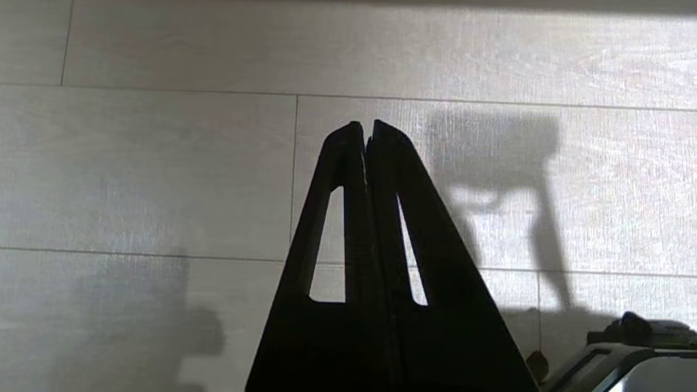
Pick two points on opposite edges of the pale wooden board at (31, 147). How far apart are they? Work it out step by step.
Actual size: about 19.0 cm
Edges: (27, 247), (34, 87)
Size in pixels = sqrt((34 - 27)^2 + (247 - 87)^2) = 160 px
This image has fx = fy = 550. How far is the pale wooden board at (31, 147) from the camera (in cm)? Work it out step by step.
Depth = focal length * actual size / size in pixels = 550 * 19.0 / 160 = 65.3 cm
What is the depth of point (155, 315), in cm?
61.1
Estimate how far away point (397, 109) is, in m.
0.653
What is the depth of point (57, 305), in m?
0.614
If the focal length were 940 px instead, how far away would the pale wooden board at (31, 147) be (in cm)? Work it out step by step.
Depth = focal length * actual size / size in pixels = 940 * 19.0 / 160 = 111.6 cm
